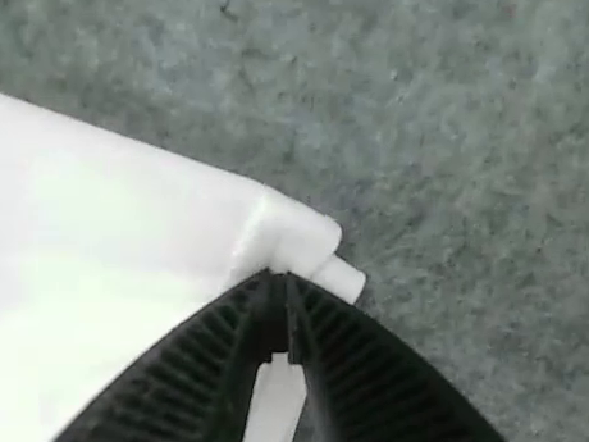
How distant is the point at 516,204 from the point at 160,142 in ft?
0.260

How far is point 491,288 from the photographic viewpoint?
13.1 centimetres

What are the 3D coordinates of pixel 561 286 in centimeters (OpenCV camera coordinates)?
(6.2, 1.5, 13.0)

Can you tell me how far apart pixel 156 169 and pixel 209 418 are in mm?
61

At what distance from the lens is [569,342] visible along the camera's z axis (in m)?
0.134

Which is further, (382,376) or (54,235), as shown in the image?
(54,235)

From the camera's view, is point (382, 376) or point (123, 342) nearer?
point (382, 376)

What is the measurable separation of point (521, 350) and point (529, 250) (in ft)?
0.083

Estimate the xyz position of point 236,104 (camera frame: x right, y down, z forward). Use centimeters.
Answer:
(-1.2, -2.5, 12.3)

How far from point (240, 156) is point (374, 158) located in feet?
0.096

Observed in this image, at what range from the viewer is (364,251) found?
131 millimetres

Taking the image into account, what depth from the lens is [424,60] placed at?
118mm

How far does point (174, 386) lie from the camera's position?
0.098 meters

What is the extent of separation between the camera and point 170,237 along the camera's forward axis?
138 mm

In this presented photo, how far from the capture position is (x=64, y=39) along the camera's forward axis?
120 mm

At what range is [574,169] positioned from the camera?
0.123m

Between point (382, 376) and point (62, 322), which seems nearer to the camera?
point (382, 376)

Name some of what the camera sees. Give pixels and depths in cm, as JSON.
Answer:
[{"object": "shirt", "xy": [71, 246], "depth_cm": 14.0}]
